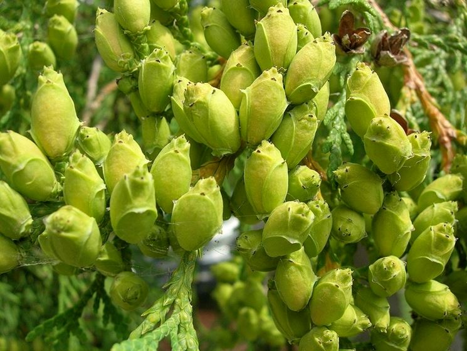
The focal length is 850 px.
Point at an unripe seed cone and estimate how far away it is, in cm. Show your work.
Position in the image: (53, 115)
Edges: (49, 67), (57, 157)
Size in pixels = √((57 − 49)² + (157 − 67)²) = 90 px
Real size ≈ 1.3 cm
Distance from the camera = focal length × real size / size in pixels = 850 × 1.3 / 90 = 12.3 cm
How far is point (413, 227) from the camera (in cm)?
12.6
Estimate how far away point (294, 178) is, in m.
0.121
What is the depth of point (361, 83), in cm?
12.2
